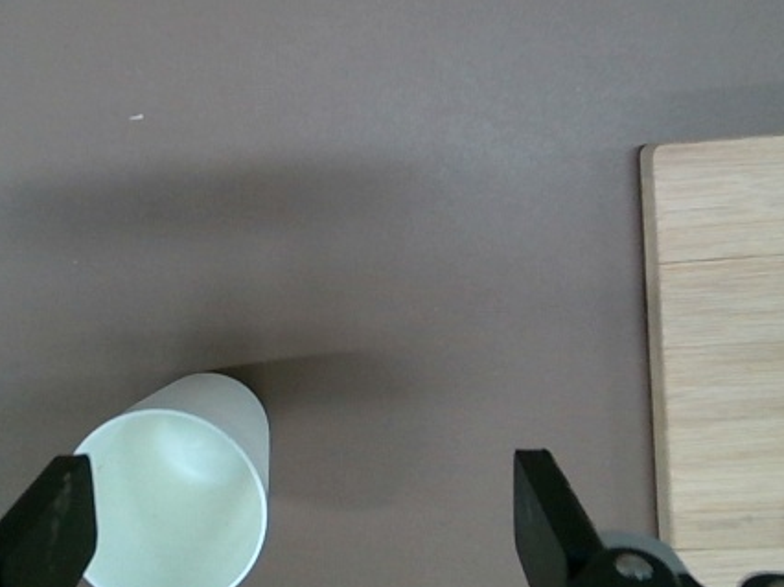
If the image were cropped to keep only x < width / 2, would the part of the wooden cutting board seen at x=759, y=348 be cut out? Return JSON. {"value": "yes"}
Does dragging the wooden cutting board seen at x=759, y=348 leftward take it away from the middle of the image? Return JSON. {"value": "no"}
